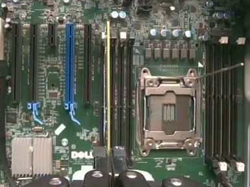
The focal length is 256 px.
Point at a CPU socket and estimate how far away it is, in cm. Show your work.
Location: (168, 114)
Edges: (168, 76), (169, 149)
Span in the image = √((169 - 168)² + (149 - 76)²) = 73 px
Physical span ≈ 8.4 cm
Depth = focal length · physical span / span in the image = 256 · 8.4 / 73 = 29.5 cm
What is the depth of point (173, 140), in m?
0.294
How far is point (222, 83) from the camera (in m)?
0.301
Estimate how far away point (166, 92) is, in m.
0.296
